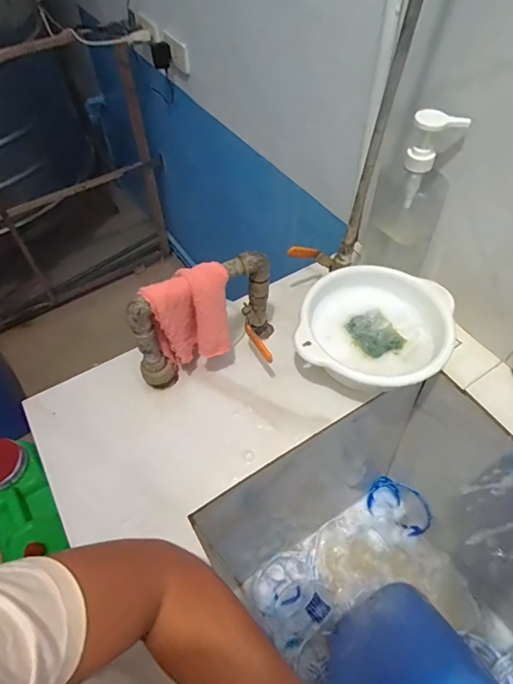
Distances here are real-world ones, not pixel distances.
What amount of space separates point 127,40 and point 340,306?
1041 mm

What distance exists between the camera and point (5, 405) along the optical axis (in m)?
1.25

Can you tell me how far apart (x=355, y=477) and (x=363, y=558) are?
0.15 metres

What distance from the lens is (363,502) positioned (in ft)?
2.92

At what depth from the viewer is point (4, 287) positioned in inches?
68.39

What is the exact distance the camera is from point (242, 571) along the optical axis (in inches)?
31.92

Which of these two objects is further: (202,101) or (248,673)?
(202,101)

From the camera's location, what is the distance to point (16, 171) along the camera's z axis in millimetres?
1389

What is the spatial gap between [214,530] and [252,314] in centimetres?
30.2

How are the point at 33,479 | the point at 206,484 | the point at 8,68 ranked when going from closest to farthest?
the point at 206,484 → the point at 33,479 → the point at 8,68

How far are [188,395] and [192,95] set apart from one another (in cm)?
92.3

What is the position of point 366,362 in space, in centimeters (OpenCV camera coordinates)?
(14.9, 2.8, 58.0)

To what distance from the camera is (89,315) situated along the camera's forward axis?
1.78 meters

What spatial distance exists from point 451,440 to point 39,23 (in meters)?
1.81

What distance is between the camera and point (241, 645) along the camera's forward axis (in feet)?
1.03

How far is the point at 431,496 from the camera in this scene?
2.790 feet

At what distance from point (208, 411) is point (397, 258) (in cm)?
37.3

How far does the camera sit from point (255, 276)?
0.56m

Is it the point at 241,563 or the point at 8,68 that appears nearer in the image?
the point at 241,563

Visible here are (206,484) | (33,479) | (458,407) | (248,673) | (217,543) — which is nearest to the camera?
(248,673)

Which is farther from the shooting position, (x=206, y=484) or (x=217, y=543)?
(x=217, y=543)

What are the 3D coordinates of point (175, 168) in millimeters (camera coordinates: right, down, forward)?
(-304, -654, 1607)

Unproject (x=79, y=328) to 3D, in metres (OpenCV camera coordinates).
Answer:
(-0.735, -0.058, 1.767)
